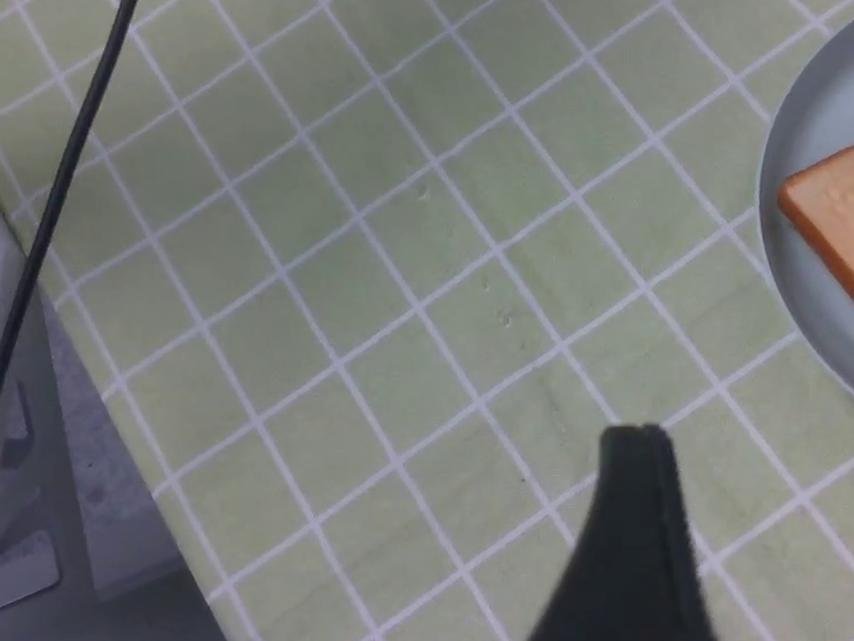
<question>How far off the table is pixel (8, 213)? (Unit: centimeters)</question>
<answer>0.0 cm</answer>
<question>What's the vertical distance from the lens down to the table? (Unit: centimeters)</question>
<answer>39.7 cm</answer>
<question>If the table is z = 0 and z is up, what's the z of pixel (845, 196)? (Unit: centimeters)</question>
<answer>2.7 cm</answer>
